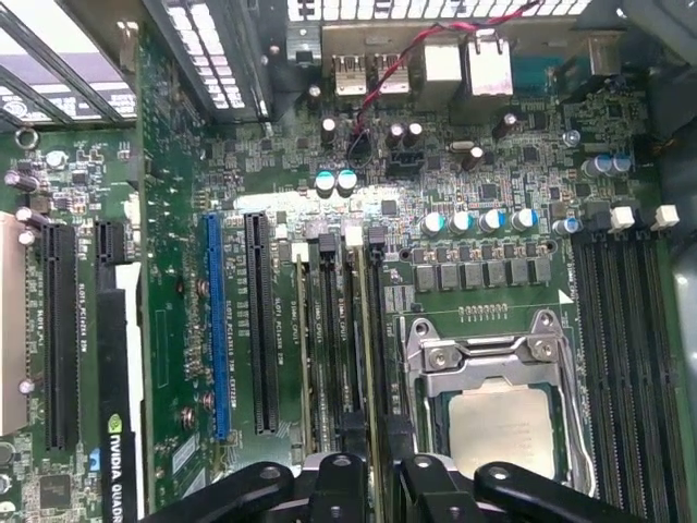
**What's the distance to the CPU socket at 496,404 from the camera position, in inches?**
7.0 inches

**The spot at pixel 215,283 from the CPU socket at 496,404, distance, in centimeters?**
12.6 centimeters

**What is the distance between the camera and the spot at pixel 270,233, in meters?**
0.187 meters

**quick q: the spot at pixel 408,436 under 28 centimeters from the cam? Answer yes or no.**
yes

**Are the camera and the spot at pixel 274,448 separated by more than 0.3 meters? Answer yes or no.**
no

